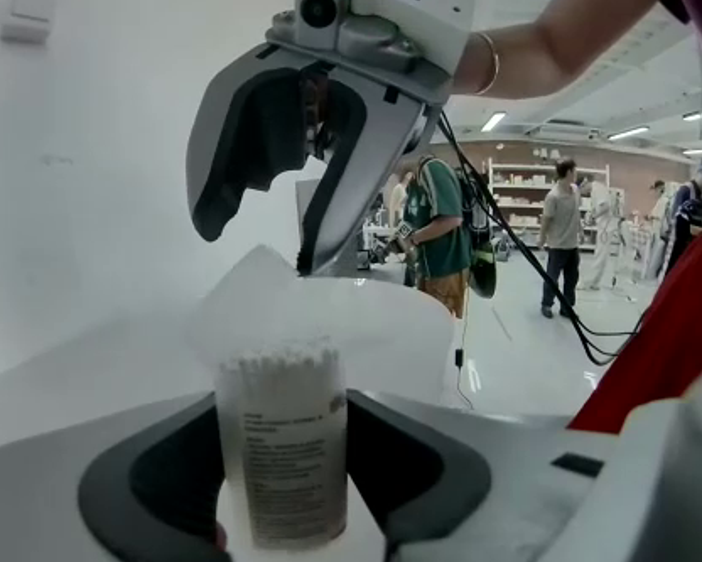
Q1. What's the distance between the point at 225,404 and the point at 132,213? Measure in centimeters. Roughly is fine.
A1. around 53 centimeters

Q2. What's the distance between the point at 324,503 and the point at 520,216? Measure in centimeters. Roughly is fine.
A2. around 598 centimeters

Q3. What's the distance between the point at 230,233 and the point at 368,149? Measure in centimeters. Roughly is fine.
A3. around 70 centimeters

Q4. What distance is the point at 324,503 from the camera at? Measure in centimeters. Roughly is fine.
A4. around 8 centimeters

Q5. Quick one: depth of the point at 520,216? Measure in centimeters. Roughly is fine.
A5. around 480 centimeters

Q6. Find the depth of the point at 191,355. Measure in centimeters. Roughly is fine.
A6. around 31 centimeters

